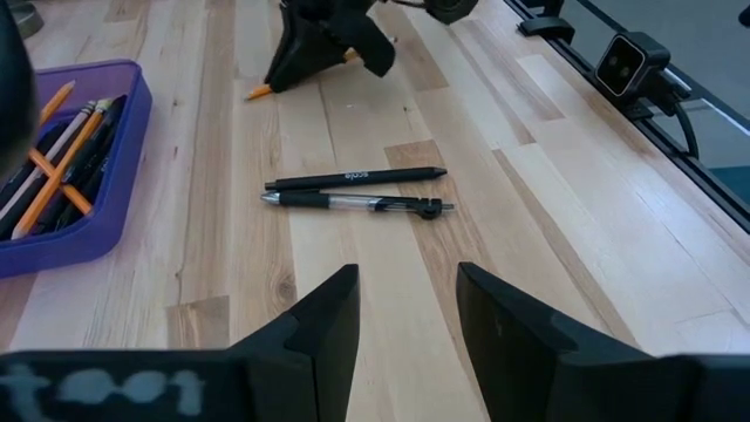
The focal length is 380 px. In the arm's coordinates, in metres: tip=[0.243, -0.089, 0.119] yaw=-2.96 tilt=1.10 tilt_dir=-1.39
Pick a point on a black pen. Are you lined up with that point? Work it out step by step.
Black pen: pixel (423, 174)
Going straight down, the gripper lands at: (396, 411)
Offset right in the picture ~ 0.027 m
Offset up in the picture ~ 0.172 m
Picture right, in the arm's axes = (cos(yaw), sin(yaw)) = (cos(-2.96), sin(-2.96)) = (-0.984, -0.181)
Picture up, in the arm's axes = (-sin(yaw), cos(yaw)) = (0.181, -0.984)
Move = offset right * picture right + offset up * picture up = 0.027 * (-0.984, -0.181) + 0.172 * (0.181, -0.984) = (0.005, -0.174) m
New position = tip + move = (0.243, -0.089) + (0.005, -0.174) = (0.248, -0.263) m
Length of the move = sqrt(0.005**2 + (-0.174)**2) = 0.174 m
Lined up (within 0.02 m)? 0.174 >= 0.02, so no
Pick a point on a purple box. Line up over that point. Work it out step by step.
Purple box: pixel (108, 80)
Going straight down, the gripper lands at: (396, 411)
Offset right in the picture ~ -0.270 m
Offset up in the picture ~ 0.280 m
Picture right, in the arm's axes = (cos(yaw), sin(yaw)) = (cos(-2.96), sin(-2.96)) = (-0.984, -0.181)
Picture up, in the arm's axes = (-sin(yaw), cos(yaw)) = (0.181, -0.984)
Move = offset right * picture right + offset up * picture up = -0.270 * (-0.984, -0.181) + 0.280 * (0.181, -0.984) = (0.316, -0.227) m
New position = tip + move = (0.243, -0.089) + (0.316, -0.227) = (0.559, -0.316) m
Length of the move = sqrt(0.316**2 + (-0.227)**2) = 0.389 m
Lined up to begin with (within 0.02 m)? 0.389 >= 0.02, so no
